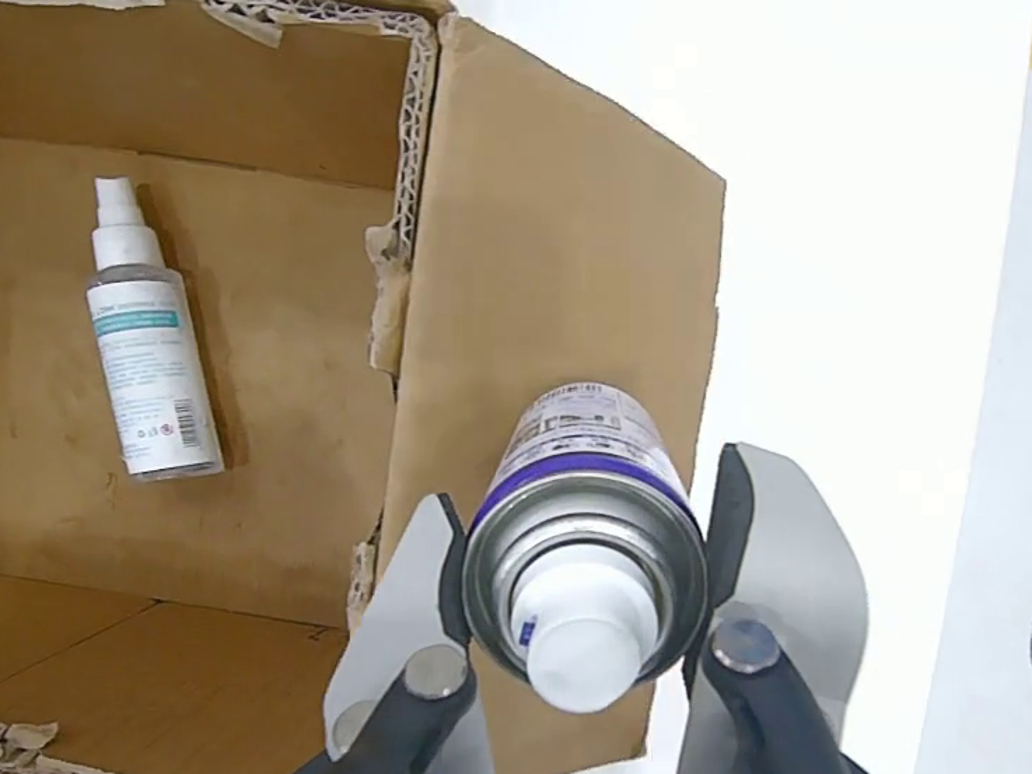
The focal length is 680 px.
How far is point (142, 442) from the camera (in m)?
0.306
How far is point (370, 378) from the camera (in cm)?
33.7
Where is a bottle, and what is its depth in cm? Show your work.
Position in the image: (142, 318)
Endpoints: (109, 178), (177, 476)
Span in the image = √((177 - 109)² + (476 - 178)²) = 306 px
Physical span ≈ 13.6 cm
Distance = focal length × physical span / span in the image = 680 × 13.6 / 306 = 30.2 cm
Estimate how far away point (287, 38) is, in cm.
19.7
